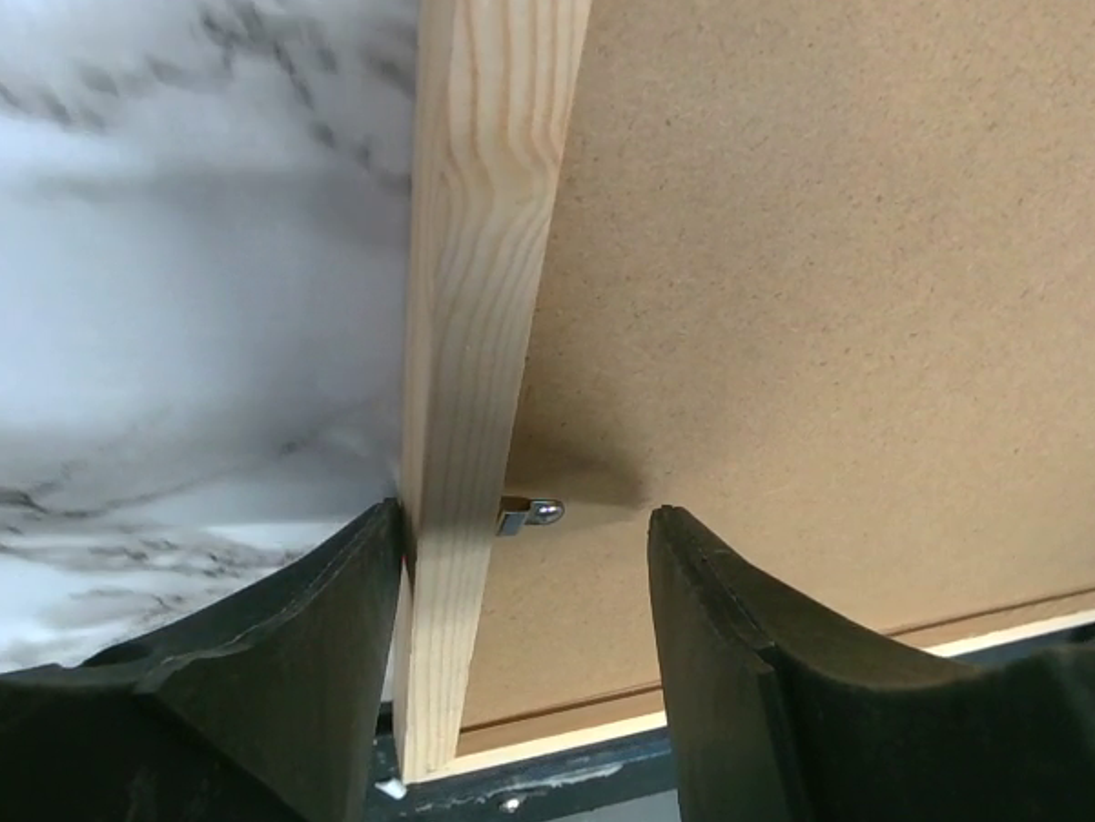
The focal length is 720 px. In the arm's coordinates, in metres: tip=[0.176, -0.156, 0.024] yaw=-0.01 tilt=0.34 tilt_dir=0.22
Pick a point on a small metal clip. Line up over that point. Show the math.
Small metal clip: pixel (518, 511)
Spot straight below the gripper: (527, 502)
Error right in the image ≈ -0.003 m
Error up in the image ≈ -0.001 m
Image right, in the arm's axes = (cos(yaw), sin(yaw)) = (cos(-0.01), sin(-0.01)) = (1.000, -0.010)
Image up, in the arm's axes = (-sin(yaw), cos(yaw)) = (0.010, 1.000)
Move = error right × image right + error up × image up = -0.003 × (1.000, -0.010) + (-0.001) × (0.010, 1.000) = (-0.003, -0.001) m
New position = tip + move = (0.176, -0.156) + (-0.003, -0.001) = (0.173, -0.157) m
Distance to move = √((-0.003)² + (-0.001)²) = 0.003 m
Lined up before moving (within 0.02 m)? 0.003 < 0.02, so yes
